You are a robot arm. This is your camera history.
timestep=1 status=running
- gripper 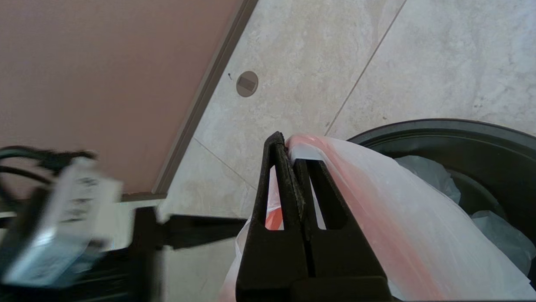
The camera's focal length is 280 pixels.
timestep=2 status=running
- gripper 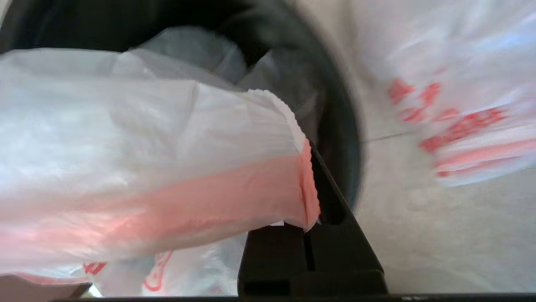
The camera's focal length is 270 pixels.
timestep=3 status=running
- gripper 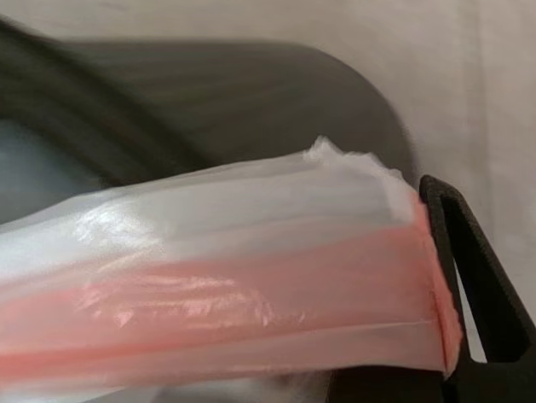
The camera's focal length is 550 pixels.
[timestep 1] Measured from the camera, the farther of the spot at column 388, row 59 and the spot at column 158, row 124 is the spot at column 158, row 124.
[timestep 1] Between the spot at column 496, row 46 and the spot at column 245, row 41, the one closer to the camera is the spot at column 496, row 46.
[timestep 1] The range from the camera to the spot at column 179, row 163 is 728mm.
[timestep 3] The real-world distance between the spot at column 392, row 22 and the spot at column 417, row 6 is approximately 17mm.
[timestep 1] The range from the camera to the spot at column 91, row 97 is 499mm.
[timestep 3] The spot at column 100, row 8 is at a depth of 381mm.
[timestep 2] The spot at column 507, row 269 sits 450mm from the camera.
